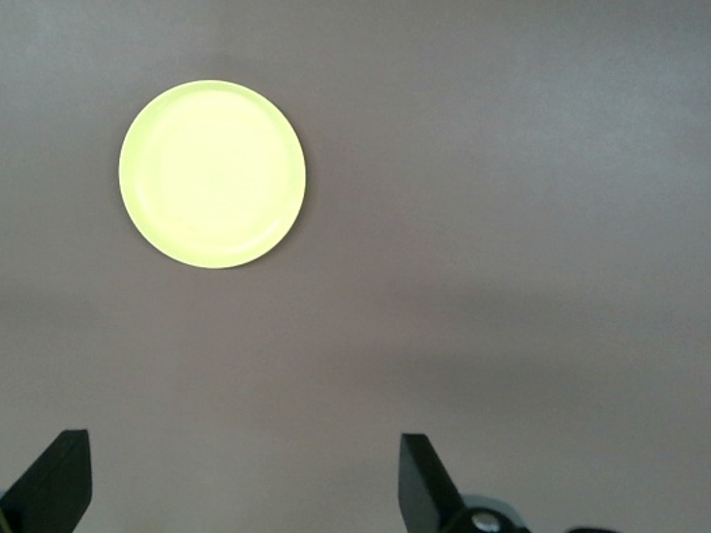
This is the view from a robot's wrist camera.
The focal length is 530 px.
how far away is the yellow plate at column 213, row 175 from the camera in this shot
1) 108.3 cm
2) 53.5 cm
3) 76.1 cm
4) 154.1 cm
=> 2) 53.5 cm
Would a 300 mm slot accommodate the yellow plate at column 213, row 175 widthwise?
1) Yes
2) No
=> 1) Yes
